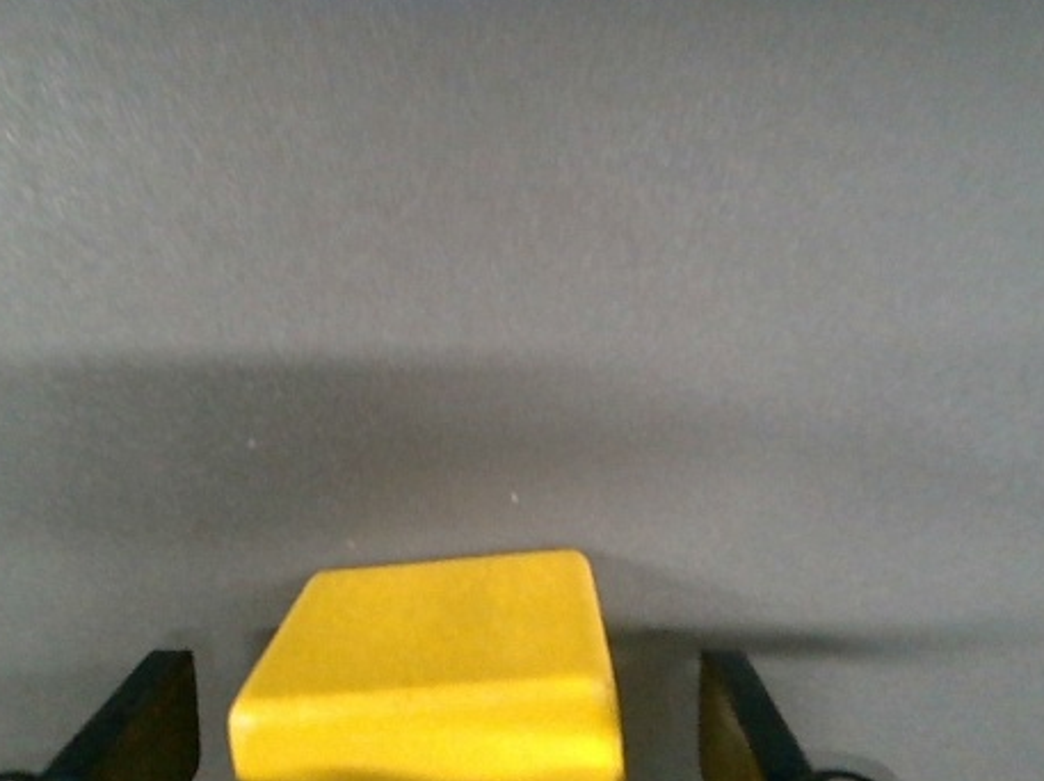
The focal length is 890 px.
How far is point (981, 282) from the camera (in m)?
0.15
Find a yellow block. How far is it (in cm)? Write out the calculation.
Pixel: (428, 754)
Edges: (235, 760), (617, 730)
Span in pixels = sqrt((617 - 235)^2 + (760 - 730)^2) = 383 px
Actual span: about 4.5 cm
Depth = focal length * actual span / span in pixels = 890 * 4.5 / 383 = 10.5 cm
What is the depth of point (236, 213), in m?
0.15
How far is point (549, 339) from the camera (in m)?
0.15
